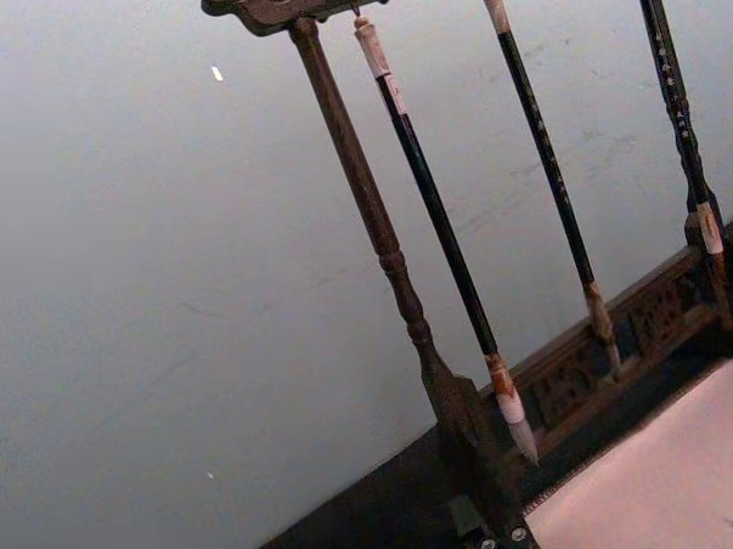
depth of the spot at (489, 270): 44.8 cm.
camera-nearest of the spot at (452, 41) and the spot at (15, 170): The spot at (15, 170).
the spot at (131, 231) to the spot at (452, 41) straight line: 29.7 cm.
